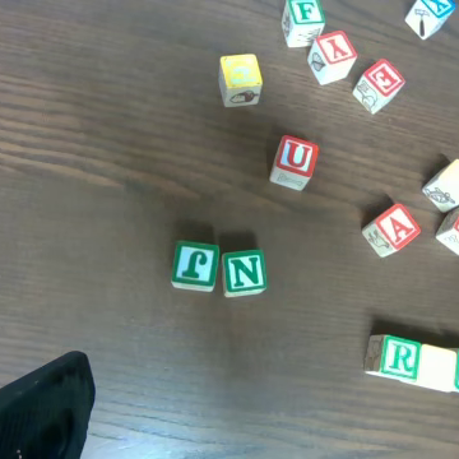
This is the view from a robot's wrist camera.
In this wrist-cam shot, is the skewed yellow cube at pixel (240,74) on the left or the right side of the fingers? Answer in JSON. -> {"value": "left"}
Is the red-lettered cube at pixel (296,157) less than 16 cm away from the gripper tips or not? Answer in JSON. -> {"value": false}
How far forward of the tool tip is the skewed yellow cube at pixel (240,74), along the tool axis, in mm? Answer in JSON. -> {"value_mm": 289}
